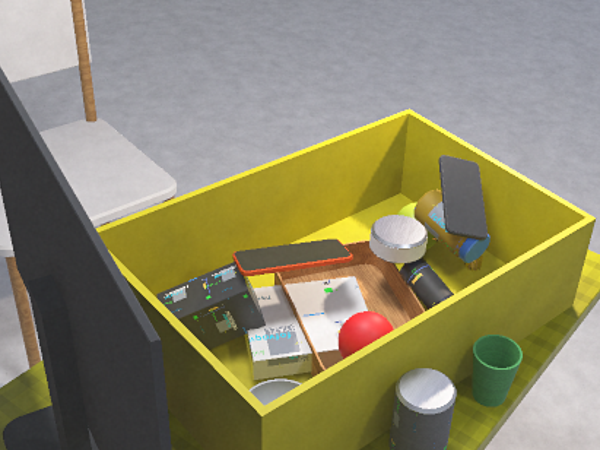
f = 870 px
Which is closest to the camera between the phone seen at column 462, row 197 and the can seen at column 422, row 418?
can
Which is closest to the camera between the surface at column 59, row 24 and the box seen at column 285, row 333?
box seen at column 285, row 333
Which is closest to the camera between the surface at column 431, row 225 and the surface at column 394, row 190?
surface at column 431, row 225
